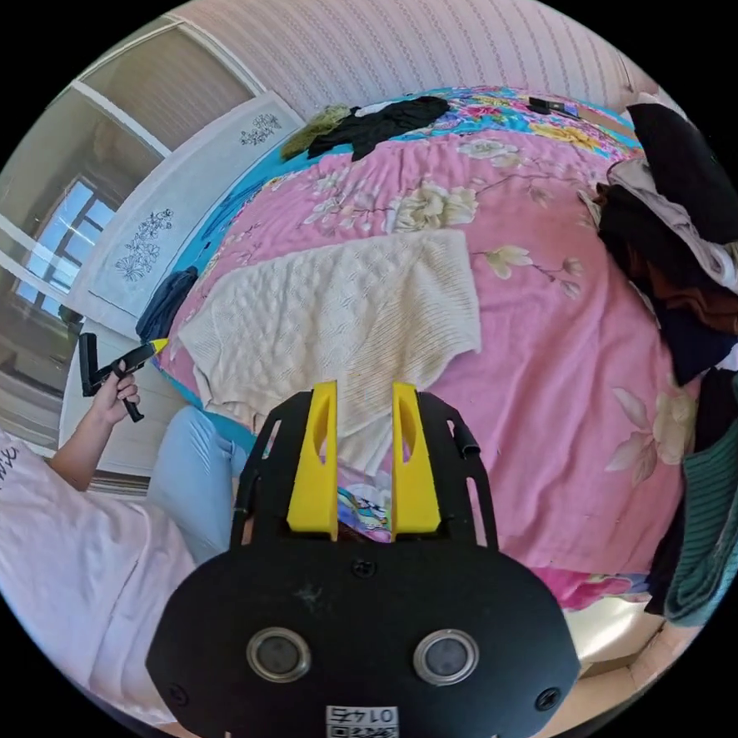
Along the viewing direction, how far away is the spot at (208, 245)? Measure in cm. Close to 79.0 centimetres.
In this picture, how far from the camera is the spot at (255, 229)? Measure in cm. It's about 55.7 centimetres away.
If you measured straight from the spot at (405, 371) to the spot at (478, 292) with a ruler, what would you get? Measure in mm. 117 millimetres or so.
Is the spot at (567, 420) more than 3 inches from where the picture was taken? Yep
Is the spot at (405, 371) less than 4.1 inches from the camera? Nope
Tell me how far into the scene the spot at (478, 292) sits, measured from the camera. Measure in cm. 22.7 centimetres from the camera.
